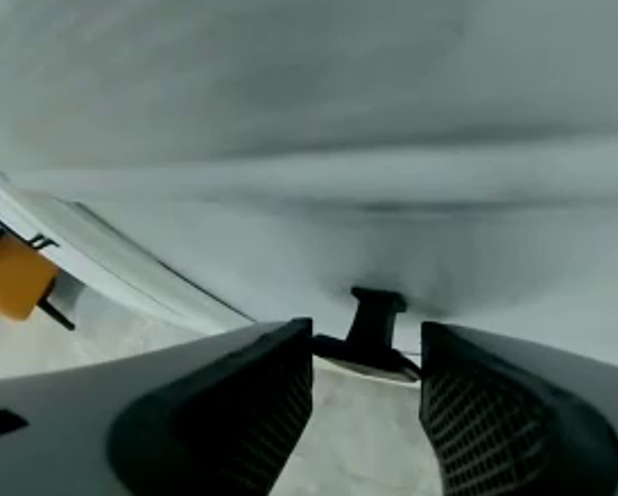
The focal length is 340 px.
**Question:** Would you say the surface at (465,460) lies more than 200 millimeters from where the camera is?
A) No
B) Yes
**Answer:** A)

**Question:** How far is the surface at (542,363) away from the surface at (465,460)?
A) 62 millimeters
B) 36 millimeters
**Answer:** B)

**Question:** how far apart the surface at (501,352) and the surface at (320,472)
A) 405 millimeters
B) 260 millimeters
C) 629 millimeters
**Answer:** C)

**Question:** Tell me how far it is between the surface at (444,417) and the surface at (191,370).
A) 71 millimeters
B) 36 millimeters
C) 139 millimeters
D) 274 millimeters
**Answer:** A)

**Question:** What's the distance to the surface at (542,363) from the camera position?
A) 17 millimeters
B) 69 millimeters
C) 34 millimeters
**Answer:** B)

